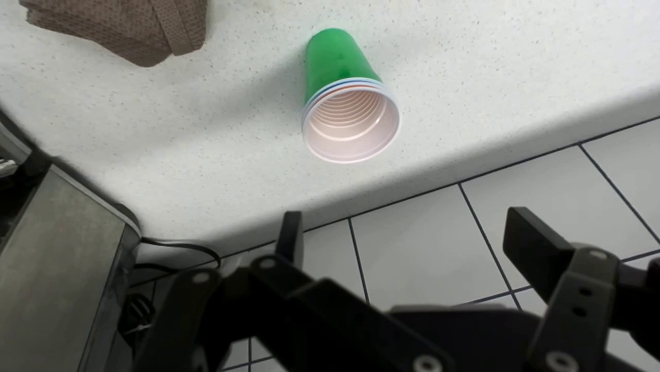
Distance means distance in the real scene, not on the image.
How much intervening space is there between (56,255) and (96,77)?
210mm

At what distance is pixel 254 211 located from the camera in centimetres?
64.8

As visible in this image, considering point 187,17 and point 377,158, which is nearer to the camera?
point 187,17

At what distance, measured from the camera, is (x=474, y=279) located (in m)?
0.568

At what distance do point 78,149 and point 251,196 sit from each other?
0.796ft

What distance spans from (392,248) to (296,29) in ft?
1.260

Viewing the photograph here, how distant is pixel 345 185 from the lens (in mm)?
626

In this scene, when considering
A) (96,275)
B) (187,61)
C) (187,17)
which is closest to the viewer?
(187,17)

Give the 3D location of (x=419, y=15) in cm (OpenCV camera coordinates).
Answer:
(9.5, -18.6, 41.2)

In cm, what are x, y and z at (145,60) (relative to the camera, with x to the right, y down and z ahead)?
(-17.8, -12.0, 36.0)

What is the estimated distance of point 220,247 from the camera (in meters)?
0.727

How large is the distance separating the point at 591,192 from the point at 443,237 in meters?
0.231

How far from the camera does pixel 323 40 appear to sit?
1.290 ft

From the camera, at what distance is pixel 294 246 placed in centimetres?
12.9

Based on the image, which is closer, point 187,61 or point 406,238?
point 187,61

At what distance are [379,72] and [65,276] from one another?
44.3cm

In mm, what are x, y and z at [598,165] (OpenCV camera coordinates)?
(420, -32, 597)

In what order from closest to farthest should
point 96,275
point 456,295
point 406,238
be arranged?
point 96,275 < point 456,295 < point 406,238

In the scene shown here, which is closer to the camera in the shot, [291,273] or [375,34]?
[291,273]

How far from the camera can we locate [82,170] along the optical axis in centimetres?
52.3

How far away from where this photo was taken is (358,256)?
650 millimetres

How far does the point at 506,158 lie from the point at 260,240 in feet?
1.515

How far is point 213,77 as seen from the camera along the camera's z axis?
436 mm
